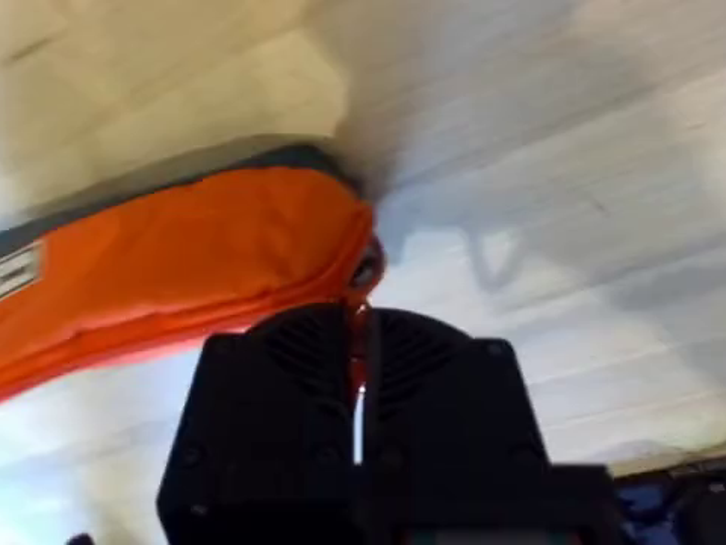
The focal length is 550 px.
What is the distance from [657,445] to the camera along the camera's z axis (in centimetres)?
35.7

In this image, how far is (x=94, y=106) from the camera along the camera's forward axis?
262 millimetres

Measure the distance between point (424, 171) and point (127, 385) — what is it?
0.239m

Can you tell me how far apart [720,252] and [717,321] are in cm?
4.5

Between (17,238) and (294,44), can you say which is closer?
(294,44)

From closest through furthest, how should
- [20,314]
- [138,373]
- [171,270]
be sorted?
1. [171,270]
2. [20,314]
3. [138,373]

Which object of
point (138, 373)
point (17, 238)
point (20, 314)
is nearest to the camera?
point (20, 314)

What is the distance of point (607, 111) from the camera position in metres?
0.246

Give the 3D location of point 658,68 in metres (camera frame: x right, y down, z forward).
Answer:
(0.125, -0.087, 0.235)

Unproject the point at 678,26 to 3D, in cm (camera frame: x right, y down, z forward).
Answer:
(12.9, -10.1, 22.7)

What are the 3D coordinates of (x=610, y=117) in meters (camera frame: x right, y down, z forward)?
(0.110, -0.069, 0.247)

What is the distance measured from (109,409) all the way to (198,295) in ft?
0.672

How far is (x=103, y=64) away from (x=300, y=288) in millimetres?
145

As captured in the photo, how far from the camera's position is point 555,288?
0.298 m

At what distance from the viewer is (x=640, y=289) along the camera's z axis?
294mm

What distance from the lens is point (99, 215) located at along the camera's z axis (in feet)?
0.857

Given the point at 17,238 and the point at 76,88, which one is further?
the point at 17,238

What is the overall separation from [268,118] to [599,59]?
0.486ft

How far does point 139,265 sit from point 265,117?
0.089 m

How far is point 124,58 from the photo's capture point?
250 millimetres

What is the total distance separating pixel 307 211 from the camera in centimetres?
22.7

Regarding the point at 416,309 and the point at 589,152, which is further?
the point at 416,309

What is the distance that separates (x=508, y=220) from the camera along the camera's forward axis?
0.912 ft
